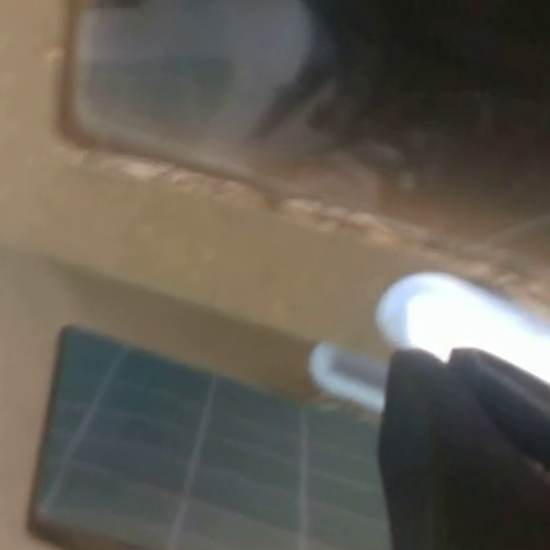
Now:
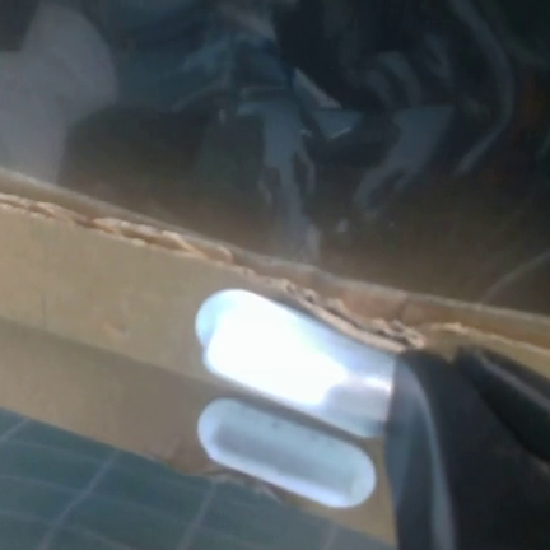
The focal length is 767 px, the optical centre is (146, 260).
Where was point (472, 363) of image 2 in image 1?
on the gripper
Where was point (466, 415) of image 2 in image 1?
on the gripper
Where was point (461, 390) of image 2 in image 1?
on the gripper
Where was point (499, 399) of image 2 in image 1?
on the gripper
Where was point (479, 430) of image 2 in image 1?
on the gripper
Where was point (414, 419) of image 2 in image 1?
on the gripper
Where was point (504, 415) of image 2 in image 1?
on the gripper
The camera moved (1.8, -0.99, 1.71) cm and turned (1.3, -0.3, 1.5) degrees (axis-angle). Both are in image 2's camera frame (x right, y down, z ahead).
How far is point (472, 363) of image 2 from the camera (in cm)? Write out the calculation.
Match in image 1: it moves with the camera, so can't triangulate
Depth ≈ 10.4 cm
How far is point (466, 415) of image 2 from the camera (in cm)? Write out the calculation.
Match in image 1: it moves with the camera, so can't triangulate
Depth ≈ 8.1 cm
